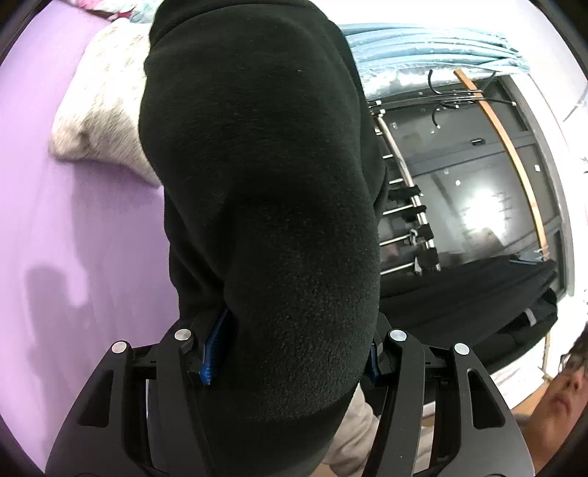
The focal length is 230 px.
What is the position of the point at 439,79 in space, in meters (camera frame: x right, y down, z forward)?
(0.759, -0.826, 0.754)

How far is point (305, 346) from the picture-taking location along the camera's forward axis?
73 mm

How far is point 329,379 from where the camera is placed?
0.074 m

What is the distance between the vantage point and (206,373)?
2.84 inches

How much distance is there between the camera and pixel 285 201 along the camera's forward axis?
0.242 ft

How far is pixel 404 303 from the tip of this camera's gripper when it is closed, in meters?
0.801

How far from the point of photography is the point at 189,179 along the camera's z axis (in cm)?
7.4

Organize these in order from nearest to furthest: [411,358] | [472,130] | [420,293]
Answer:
[411,358], [420,293], [472,130]

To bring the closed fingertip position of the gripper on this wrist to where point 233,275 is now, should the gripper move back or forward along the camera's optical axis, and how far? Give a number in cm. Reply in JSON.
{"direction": "back", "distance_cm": 5.1}

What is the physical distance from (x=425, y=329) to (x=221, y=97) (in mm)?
901

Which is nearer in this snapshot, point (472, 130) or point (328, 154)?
point (328, 154)

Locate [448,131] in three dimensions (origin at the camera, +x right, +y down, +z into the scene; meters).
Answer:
(0.913, -0.631, 0.972)

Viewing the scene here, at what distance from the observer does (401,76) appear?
0.773 metres

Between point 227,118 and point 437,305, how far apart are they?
923 millimetres

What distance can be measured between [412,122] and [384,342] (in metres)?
1.332

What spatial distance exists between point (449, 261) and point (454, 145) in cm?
66.1

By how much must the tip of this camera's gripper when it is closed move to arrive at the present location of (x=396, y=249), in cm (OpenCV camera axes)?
(50.6, 0.9, 87.9)

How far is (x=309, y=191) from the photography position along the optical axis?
0.072m

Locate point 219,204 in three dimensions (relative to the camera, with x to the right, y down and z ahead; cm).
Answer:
(-2.5, -1.3, 7.7)

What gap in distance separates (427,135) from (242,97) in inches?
52.32

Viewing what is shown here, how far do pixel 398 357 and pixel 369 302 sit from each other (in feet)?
0.090

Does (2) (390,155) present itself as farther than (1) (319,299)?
Yes

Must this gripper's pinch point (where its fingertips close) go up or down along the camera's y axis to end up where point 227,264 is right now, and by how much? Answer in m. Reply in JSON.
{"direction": "up", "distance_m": 0.026}

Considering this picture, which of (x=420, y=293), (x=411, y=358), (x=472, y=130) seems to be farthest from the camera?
(x=472, y=130)

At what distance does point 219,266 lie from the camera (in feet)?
0.278

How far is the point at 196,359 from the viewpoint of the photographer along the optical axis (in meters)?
0.075

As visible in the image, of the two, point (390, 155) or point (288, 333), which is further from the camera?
point (390, 155)
